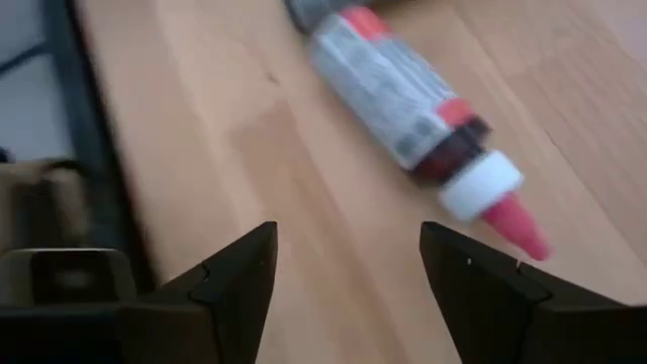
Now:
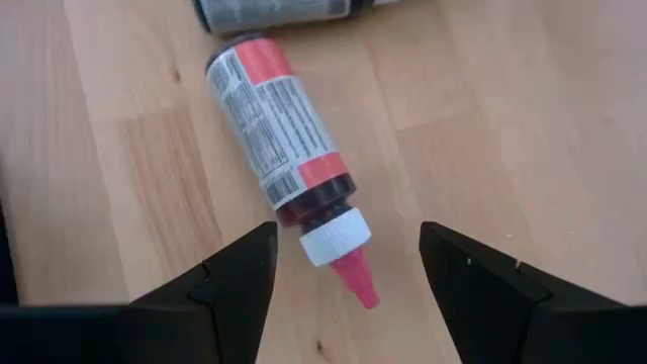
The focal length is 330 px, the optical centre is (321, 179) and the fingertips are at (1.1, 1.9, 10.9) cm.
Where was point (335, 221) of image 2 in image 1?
[478, 167]
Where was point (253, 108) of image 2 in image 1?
[371, 66]
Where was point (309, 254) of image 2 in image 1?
[452, 209]
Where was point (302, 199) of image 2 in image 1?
[442, 144]
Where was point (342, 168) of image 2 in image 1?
[472, 110]
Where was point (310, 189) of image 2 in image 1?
[449, 130]
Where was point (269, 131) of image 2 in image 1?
[393, 81]
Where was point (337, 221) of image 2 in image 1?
[479, 167]
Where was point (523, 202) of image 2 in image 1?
out of view
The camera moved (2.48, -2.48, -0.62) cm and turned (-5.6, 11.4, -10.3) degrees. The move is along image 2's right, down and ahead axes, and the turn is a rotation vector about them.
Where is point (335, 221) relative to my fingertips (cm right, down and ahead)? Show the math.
Match in image 1: (478, 167)
Lens distortion: small
With the camera's turn undone = (478, 167) rotated by (5.6, -11.4, 10.3) degrees = (407, 157)
Shift in x = 407 - 335 = 72 px
Pixels from centre = 407 - 321 = 86 px
Depth = (focal length × move right - pixels from centre × move ahead) / shift = (330 × 2.48 - 86 × (-0.62)) / 72 = (818.4 - (-53.32)) / 72 = 871.72 / 72 = 12.1 cm
Right of the camera = (x - centre x) × depth / focal length = (335 - 321) × 12.1 / 330 = 0.5 cm
Down from the camera = (y - centre y) × depth / focal length = (221 - 179) × 12.1 / 330 = 1.5 cm
From the fingertips = (right, down, depth) - fingertips = (0.5, 1.5, 12.1) - (1.1, 1.9, 10.9) = (-0.6, -0.4, 1.2) cm
Between the fingers? maybe
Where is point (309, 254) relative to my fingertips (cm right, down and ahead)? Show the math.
Match in image 1: (452, 209)
Lens distortion: small
With the camera's turn undone = (452, 209) rotated by (5.6, -11.4, 10.3) degrees = (376, 192)
Shift in x = 376 - 309 = 67 px
Pixels from centre = 376 - 321 = 55 px
Depth = (focal length × move right - pixels from centre × move ahead) / shift = (330 × 2.48 - 55 × (-0.62)) / 67 = (818.4 - (-34.1)) / 67 = 852.5 / 67 = 12.7 cm
Right of the camera = (x - centre x) × depth / focal length = (309 - 321) × 12.7 / 330 = -0.5 cm
Down from the camera = (y - centre y) × depth / focal length = (254 - 179) × 12.7 / 330 = 2.9 cm
From the fingertips = (right, down, depth) - fingertips = (-0.5, 2.9, 12.7) - (1.1, 1.9, 10.9) = (-1.6, 1.0, 1.8) cm
Between the fingers? maybe
